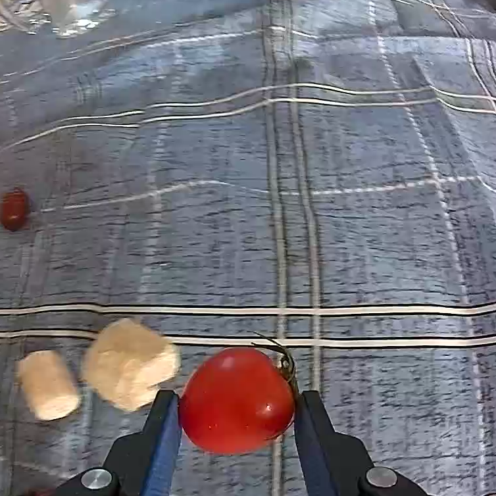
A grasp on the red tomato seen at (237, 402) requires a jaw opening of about 3.2 centimetres.
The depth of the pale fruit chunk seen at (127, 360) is 15.5 centimetres.
